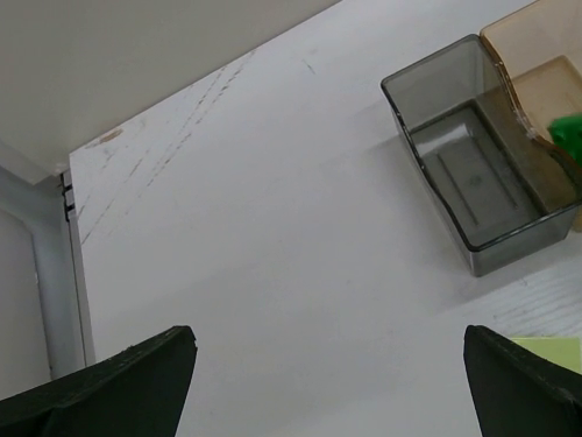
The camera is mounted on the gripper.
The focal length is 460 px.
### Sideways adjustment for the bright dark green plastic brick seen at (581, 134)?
185 millimeters right

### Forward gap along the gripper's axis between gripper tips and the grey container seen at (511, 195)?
197 millimeters

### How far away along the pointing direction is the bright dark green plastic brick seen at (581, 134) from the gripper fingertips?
219 millimeters

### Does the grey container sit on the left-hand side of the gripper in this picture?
no

